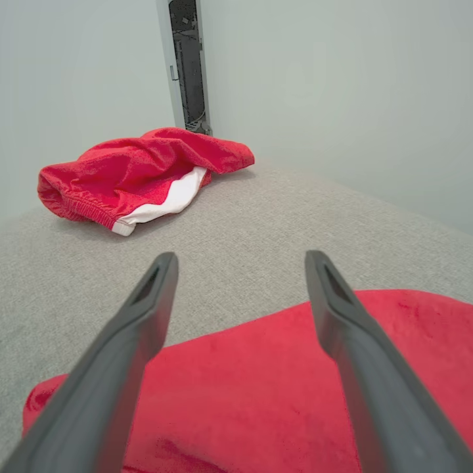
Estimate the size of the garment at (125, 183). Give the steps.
Actual size ≈ 23.6 cm
Edges: (55, 214), (228, 140)
Apparent size = sqrt((228 - 55)^2 + (214 - 140)^2) = 188 px
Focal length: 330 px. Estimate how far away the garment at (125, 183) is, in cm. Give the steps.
Depth = focal length * actual size / apparent size = 330 * 23.6 / 188 = 41.4 cm
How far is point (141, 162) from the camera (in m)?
0.392
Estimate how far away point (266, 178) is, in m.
0.472
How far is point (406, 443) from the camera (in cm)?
5.4
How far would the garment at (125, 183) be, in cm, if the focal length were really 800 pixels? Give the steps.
Depth = focal length * actual size / apparent size = 800 * 23.6 / 188 = 100.4 cm
